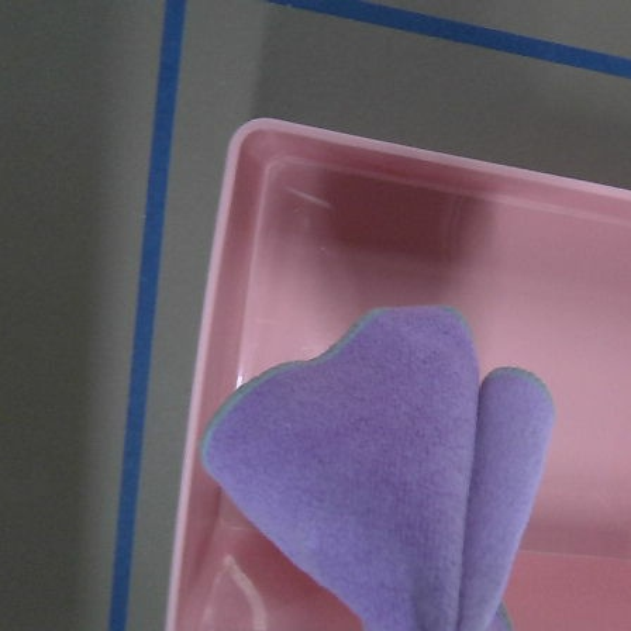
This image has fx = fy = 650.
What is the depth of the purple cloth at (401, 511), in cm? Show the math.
Real span ≈ 8.9 cm
Edges: (318, 580), (547, 393)
Apparent span = √((547 − 318)² + (580 − 393)²) = 296 px
Depth = focal length × real span ÷ apparent span = 650 × 8.9 ÷ 296 = 19.5 cm
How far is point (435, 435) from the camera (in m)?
0.187
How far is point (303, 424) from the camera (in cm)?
19.4
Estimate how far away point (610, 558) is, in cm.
44.1
